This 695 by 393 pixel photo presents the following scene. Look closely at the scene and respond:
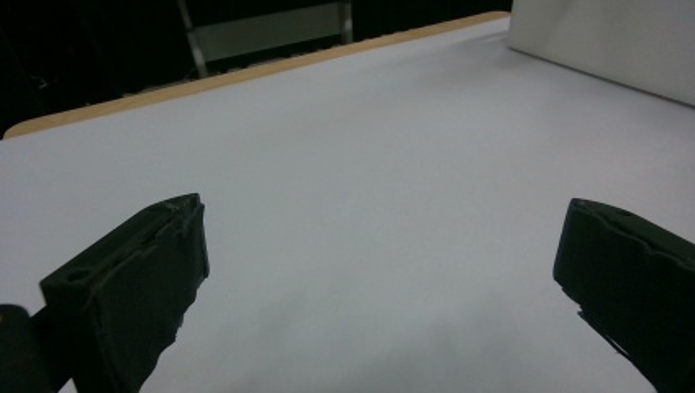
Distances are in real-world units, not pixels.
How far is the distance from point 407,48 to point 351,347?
0.421m

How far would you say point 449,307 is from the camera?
0.176 meters

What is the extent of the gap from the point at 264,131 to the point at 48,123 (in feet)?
0.885

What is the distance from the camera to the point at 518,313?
17.2 cm

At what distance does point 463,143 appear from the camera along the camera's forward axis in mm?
291

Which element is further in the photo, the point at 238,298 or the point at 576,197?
the point at 576,197

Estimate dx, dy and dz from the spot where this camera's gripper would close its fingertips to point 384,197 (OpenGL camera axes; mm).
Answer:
(15, 6, -130)

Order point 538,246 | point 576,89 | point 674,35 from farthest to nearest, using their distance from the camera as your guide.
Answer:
point 576,89 → point 674,35 → point 538,246

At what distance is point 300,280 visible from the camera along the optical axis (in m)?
0.191

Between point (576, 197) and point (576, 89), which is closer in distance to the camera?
point (576, 197)

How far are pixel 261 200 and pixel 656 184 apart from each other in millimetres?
271

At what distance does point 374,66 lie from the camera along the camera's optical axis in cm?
43.2

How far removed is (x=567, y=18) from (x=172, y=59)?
164.9 cm

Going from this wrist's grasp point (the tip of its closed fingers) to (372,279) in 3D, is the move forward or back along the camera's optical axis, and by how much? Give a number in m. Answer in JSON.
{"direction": "forward", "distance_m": 0.078}

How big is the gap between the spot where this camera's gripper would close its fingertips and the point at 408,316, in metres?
0.082

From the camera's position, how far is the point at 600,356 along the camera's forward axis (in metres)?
0.155

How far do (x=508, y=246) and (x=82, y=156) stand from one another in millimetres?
337

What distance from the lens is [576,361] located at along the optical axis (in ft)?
0.503

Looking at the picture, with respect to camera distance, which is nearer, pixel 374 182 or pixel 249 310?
pixel 249 310

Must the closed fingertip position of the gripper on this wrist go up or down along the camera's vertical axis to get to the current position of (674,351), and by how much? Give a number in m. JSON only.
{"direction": "down", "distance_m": 0.021}

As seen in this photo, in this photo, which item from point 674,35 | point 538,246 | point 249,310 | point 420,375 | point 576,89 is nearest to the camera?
point 420,375

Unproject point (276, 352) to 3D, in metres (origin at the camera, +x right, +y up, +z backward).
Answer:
(-0.032, -0.071, -0.161)

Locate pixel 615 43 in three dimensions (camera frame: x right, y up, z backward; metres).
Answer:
(0.266, 0.151, -0.347)

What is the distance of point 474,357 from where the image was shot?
6.15 inches

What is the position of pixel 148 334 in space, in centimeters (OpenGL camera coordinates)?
(-3.8, -2.7, -6.7)

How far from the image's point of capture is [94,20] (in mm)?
1295

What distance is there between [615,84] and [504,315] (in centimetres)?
33.0
